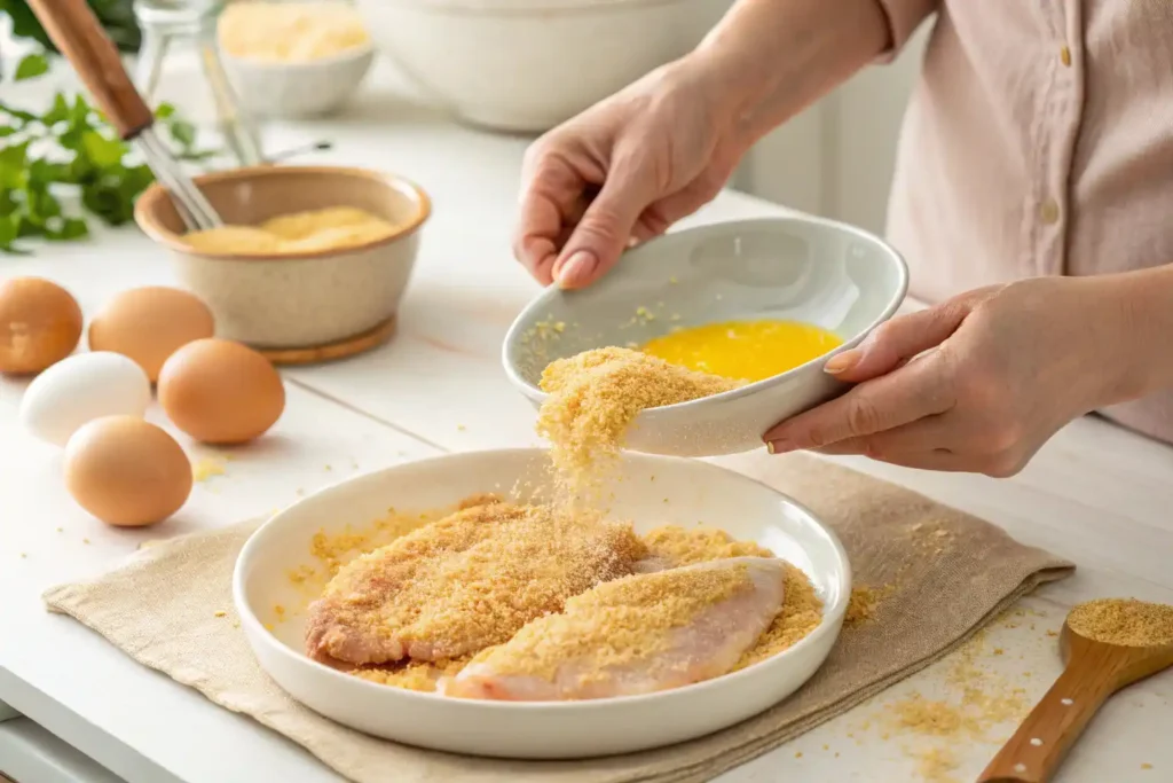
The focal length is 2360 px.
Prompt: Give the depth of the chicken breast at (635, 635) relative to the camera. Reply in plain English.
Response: The camera is 90.3cm from the chicken breast at (635, 635).

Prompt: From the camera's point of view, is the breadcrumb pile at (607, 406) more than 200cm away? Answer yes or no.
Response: No.

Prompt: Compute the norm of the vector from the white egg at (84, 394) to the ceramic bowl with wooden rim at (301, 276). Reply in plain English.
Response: About 13.9cm.

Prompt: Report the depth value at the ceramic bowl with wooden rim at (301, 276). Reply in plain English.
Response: It's about 118.9cm away.

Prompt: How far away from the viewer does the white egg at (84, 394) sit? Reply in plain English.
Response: Estimated at 110.3cm.

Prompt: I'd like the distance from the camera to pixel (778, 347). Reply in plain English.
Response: The depth is 106.7cm.

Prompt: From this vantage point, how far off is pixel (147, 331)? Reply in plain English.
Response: It's roughly 116.4cm from the lens.

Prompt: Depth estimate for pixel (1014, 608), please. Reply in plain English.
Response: Looks like 97.9cm.

